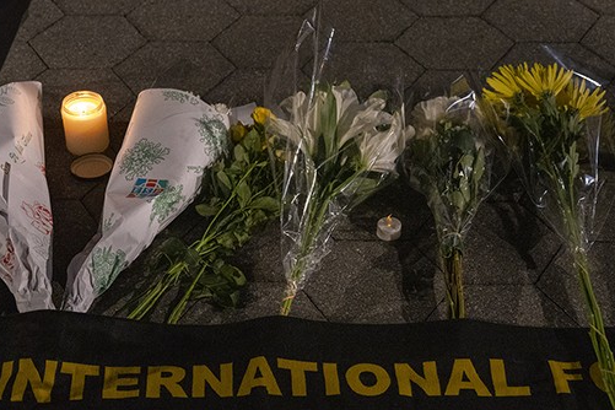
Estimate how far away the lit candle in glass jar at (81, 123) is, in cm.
228.7
